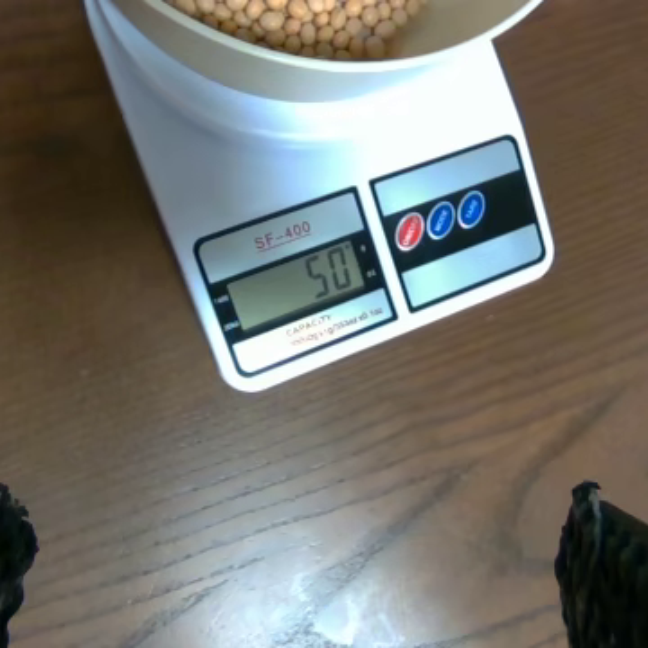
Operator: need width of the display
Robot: 1.9 centimetres
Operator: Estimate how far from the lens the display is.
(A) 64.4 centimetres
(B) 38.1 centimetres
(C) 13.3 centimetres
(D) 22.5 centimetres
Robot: D
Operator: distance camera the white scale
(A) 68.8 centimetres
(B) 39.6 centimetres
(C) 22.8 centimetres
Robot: C
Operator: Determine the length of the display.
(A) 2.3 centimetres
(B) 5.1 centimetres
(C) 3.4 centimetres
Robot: B
